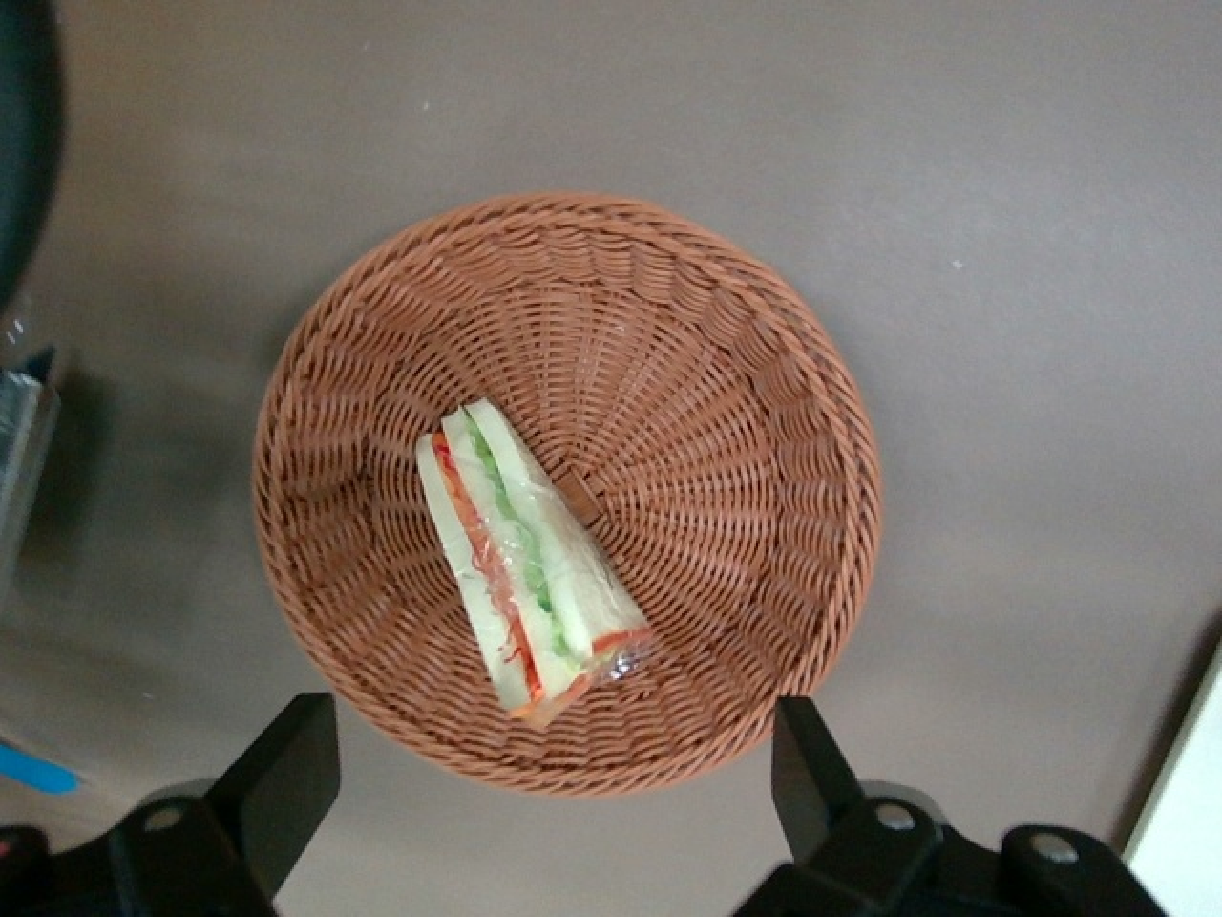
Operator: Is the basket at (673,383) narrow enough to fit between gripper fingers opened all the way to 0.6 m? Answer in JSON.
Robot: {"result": true}
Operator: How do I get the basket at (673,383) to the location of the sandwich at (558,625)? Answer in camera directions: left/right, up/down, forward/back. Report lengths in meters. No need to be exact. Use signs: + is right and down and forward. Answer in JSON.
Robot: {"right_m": -0.05, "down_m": 0.10, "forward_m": -0.07}
